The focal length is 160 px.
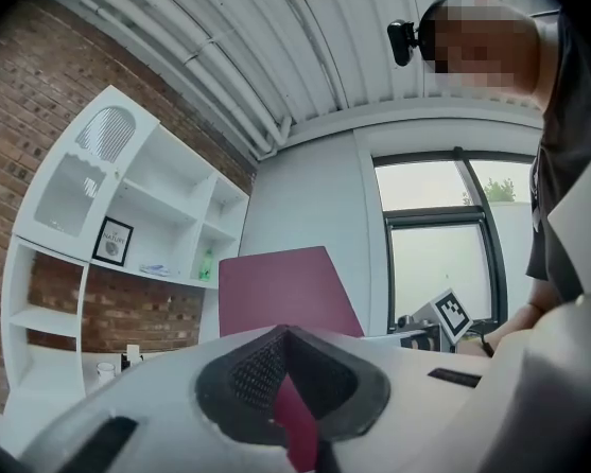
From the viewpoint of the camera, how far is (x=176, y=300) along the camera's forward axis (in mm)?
813

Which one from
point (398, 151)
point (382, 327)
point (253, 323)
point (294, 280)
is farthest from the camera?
point (398, 151)

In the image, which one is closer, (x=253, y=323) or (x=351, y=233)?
(x=253, y=323)

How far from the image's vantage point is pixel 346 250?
1.01m

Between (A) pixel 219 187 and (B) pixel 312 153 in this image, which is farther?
(B) pixel 312 153

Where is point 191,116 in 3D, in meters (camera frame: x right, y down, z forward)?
(-0.796, -0.965, 0.956)

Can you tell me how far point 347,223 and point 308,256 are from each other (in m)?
0.89

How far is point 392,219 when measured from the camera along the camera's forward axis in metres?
1.18

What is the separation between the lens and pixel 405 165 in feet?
4.42

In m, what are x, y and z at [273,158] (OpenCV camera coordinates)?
(-0.239, -0.870, 1.684)

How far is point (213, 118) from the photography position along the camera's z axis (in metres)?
1.17

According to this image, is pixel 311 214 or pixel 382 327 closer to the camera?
pixel 382 327

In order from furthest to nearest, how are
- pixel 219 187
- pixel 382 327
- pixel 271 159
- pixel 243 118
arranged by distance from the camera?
pixel 271 159, pixel 243 118, pixel 219 187, pixel 382 327

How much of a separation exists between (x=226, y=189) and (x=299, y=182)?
0.65 meters

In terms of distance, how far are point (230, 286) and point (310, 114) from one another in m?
1.81

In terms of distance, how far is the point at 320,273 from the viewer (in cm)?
23.5

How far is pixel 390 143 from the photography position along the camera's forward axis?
1283 millimetres

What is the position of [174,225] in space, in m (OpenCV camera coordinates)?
(-0.697, -0.073, 0.788)

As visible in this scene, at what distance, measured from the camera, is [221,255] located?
3.205 ft

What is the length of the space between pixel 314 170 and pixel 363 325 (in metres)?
1.25

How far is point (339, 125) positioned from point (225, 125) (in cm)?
106.0

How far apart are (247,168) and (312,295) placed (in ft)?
5.49

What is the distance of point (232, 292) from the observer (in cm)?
19.9
